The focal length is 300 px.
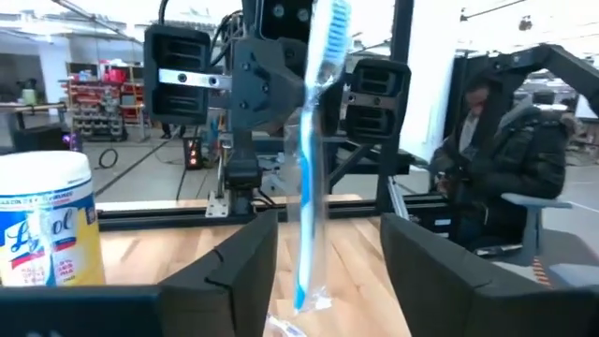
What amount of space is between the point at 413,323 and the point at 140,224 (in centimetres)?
69.4

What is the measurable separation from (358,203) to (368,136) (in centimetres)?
59.1

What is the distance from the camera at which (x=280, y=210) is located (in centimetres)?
75.9

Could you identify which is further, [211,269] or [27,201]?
[27,201]

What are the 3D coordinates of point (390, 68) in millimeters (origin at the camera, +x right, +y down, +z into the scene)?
(68, -79, 233)

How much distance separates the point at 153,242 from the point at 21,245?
27.6cm

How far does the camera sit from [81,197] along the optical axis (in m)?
0.375

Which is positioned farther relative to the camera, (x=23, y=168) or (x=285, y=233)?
(x=285, y=233)

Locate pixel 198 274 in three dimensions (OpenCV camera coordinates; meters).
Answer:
(-0.021, 0.021, 0.062)

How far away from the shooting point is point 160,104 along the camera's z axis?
20.0 centimetres

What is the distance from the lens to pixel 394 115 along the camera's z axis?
0.240m

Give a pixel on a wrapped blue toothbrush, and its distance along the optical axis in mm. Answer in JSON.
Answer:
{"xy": [309, 178], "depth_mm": 156}

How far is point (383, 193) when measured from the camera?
2.533 feet

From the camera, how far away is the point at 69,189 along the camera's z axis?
0.361 meters

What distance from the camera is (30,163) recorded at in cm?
35.2

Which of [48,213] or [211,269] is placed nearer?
[211,269]

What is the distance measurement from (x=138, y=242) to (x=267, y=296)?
24.59 inches

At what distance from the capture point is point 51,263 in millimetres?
364
